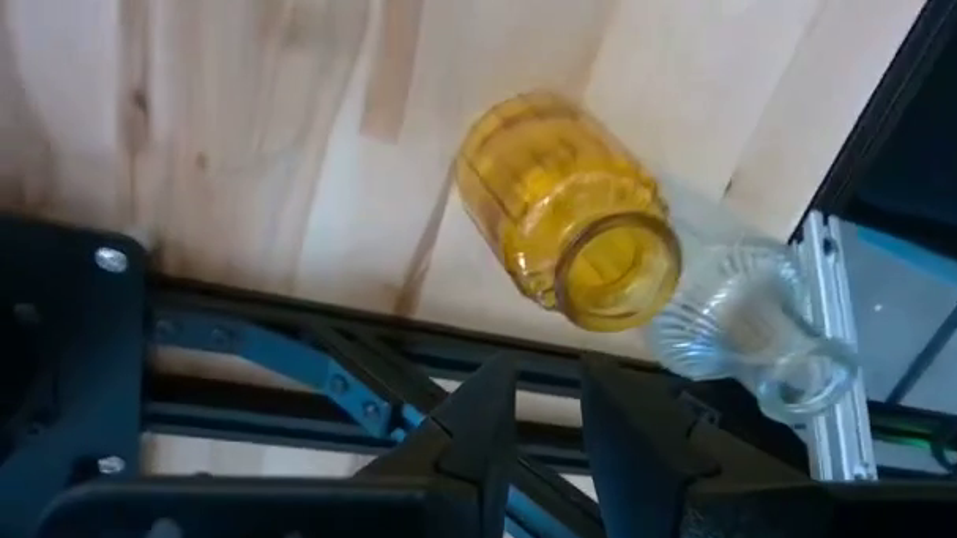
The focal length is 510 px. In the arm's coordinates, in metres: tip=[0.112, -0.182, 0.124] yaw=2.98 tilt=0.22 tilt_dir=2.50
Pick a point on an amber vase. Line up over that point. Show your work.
Amber vase: pixel (565, 232)
Going straight down, the gripper lands at: (478, 217)
Offset right in the image ≈ 0.014 m
Offset up in the image ≈ 0.018 m (measured parallel to the ground, though from here the point appears below the landing spot)
Image right, in the arm's axes = (cos(yaw), sin(yaw)) = (cos(2.98), sin(2.98)) = (-0.987, 0.161)
Image up, in the arm's axes = (-sin(yaw), cos(yaw)) = (-0.161, -0.987)
Move = offset right * image right + offset up * image up = 0.014 * (-0.987, 0.161) + 0.018 * (-0.161, -0.987) = (-0.017, -0.016) m
Goal = tip + move = (0.112, -0.182) + (-0.017, -0.016) = (0.095, -0.198) m
Distance to move = sqrt((-0.017)^2 + (-0.016)^2) = 0.023 m
Lined up before moving (within 0.02 m)? 0.023 >= 0.02, so no
